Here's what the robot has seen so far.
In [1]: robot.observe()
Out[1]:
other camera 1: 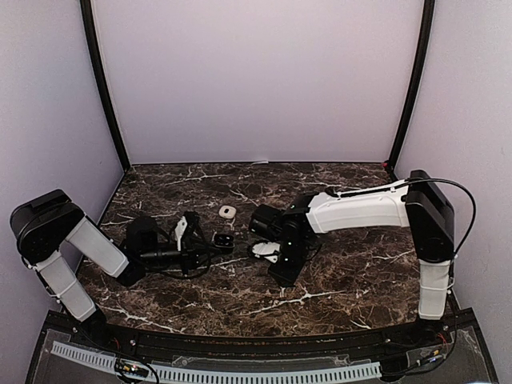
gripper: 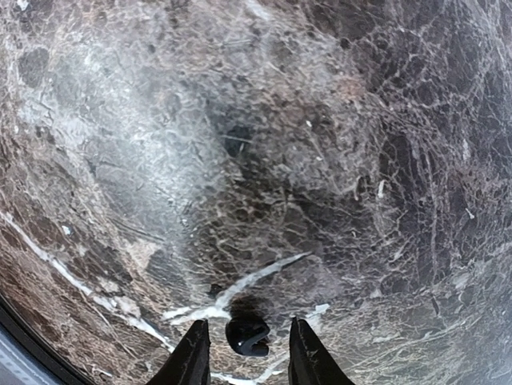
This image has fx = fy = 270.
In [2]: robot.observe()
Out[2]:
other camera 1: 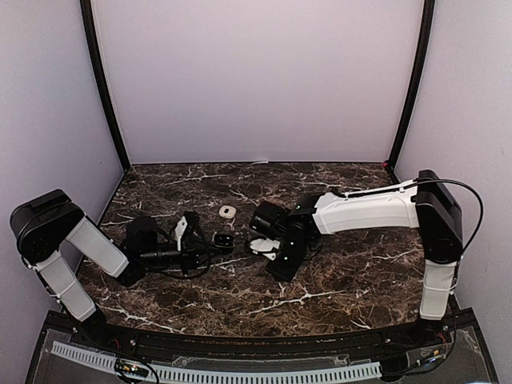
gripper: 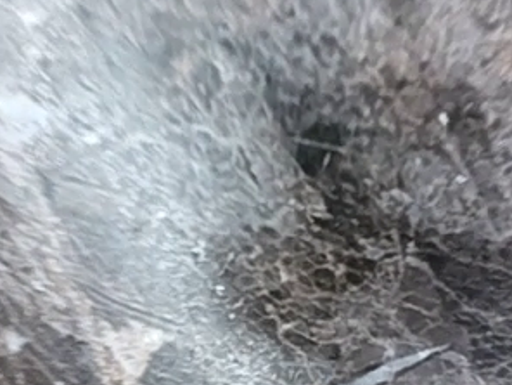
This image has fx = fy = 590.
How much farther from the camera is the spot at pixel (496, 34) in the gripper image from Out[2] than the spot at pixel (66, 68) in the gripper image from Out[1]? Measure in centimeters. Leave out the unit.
2.1

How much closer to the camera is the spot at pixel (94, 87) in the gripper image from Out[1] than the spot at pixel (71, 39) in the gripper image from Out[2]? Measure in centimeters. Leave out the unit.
2.7

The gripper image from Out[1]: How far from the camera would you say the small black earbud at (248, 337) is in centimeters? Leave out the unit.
9.8

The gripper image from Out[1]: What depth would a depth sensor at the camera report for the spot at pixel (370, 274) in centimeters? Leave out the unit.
10.2

